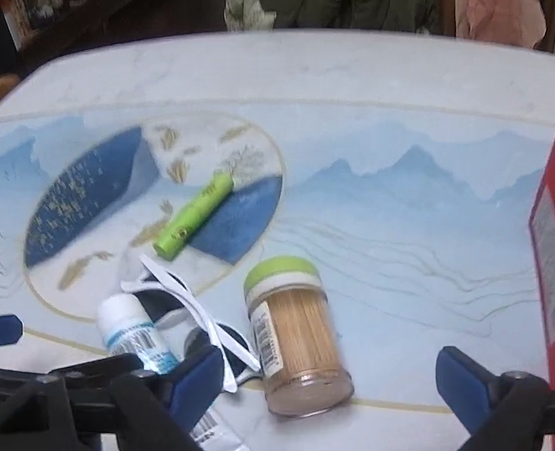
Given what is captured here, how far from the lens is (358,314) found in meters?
0.267

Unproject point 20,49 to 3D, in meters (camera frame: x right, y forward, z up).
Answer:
(-1.643, 2.252, 1.109)

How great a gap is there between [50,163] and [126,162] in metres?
0.114

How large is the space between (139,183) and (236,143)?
98mm

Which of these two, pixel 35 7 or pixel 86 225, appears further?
pixel 35 7

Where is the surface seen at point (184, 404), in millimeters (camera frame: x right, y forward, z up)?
(-25, 106, -46)

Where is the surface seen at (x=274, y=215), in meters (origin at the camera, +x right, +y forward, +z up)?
(-0.003, 0.337, 0.008)

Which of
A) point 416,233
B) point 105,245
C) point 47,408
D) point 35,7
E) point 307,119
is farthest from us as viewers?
point 35,7

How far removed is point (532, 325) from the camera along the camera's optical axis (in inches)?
9.38

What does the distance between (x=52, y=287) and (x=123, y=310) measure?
4.39 inches

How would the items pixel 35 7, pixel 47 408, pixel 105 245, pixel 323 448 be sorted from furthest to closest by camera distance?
pixel 35 7, pixel 105 245, pixel 323 448, pixel 47 408

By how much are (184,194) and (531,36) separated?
1019 mm

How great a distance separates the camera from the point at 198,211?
1.093 ft

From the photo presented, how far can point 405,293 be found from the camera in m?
0.272

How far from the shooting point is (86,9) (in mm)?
2750

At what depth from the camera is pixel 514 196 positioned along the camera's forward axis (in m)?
0.315

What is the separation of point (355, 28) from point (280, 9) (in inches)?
8.96

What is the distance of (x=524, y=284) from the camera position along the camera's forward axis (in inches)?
10.21

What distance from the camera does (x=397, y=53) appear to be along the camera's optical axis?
500 millimetres

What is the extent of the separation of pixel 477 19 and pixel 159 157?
903mm

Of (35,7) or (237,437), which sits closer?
(237,437)

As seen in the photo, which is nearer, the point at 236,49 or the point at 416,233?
the point at 416,233

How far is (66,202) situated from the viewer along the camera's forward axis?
39.5 cm
